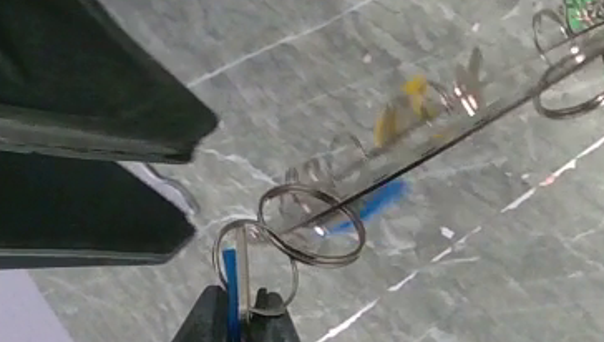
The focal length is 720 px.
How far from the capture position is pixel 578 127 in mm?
358

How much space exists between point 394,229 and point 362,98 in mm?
83

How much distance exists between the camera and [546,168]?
0.375 metres

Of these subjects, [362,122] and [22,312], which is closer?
[362,122]

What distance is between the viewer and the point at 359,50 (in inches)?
16.60

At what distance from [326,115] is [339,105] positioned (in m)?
0.012

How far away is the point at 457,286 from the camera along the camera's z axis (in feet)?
1.404

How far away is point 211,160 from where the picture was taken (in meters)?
0.524

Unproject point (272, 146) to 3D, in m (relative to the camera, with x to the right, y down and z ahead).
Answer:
(-0.020, -0.016, 0.483)

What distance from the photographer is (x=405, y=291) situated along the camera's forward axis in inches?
17.84

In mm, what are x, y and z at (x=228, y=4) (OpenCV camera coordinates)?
(-48, -107, 469)

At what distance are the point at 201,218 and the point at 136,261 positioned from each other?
0.387 m

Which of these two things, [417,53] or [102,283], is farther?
[102,283]

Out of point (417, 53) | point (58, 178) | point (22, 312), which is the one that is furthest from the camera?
point (22, 312)

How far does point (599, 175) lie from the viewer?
0.359 m

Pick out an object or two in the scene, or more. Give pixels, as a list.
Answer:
- blue-tagged key [238, 273]
- keyring [506, 98]

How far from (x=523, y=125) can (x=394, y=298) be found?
146 millimetres

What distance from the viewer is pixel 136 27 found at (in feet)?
1.730
